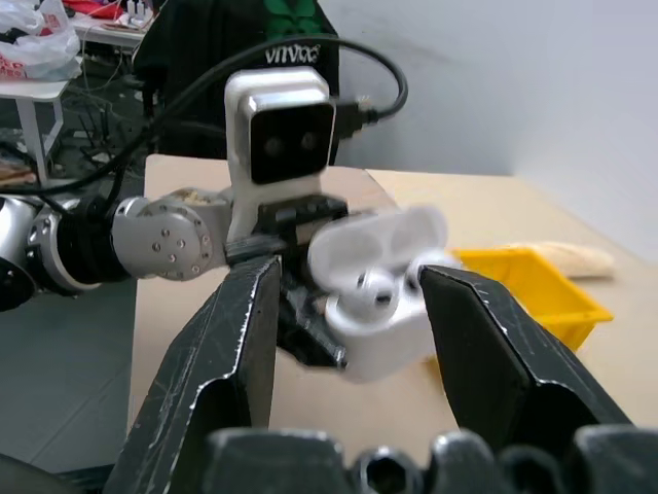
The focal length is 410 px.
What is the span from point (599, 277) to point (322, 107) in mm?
566

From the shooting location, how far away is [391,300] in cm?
12.5

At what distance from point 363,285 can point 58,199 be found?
0.257 meters

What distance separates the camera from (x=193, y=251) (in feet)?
0.856

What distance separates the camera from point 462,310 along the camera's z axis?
78 mm

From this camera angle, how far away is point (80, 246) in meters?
0.270

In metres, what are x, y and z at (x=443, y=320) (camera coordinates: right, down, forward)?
(0.025, 0.016, 0.088)

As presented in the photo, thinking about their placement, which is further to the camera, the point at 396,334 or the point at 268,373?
the point at 396,334

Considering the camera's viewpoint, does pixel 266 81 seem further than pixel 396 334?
Yes

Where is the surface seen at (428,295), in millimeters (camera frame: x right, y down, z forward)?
(25, 12, 97)

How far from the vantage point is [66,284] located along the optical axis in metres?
0.277

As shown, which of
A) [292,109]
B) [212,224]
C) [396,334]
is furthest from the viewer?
[212,224]

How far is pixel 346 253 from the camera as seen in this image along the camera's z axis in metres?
0.128

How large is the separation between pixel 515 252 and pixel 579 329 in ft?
0.345

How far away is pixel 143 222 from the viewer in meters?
0.259

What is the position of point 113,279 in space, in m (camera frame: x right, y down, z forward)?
(-0.148, 0.023, 0.286)

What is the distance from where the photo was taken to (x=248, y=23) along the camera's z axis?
0.891 metres

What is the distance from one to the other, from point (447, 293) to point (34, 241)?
28.8 centimetres

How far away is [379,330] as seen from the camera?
0.122 m

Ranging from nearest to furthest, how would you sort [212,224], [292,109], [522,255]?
[292,109]
[212,224]
[522,255]

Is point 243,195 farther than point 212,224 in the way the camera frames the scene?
No

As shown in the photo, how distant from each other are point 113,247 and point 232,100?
151 millimetres

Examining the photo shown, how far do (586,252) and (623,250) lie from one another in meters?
0.167
